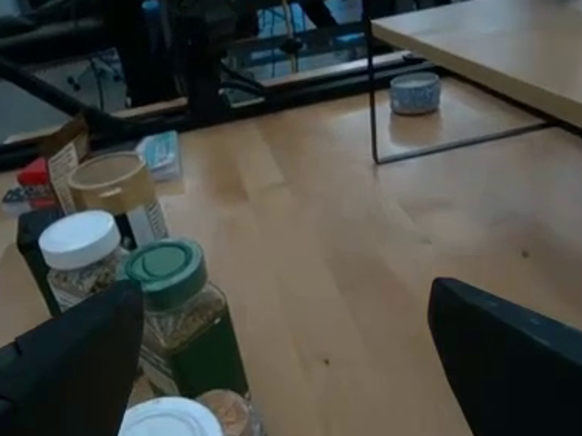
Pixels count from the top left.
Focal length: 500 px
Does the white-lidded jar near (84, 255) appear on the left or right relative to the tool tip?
left
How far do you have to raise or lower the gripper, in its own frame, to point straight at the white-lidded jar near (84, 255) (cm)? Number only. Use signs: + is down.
6.5
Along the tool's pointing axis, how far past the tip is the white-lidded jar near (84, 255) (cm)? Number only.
16.0
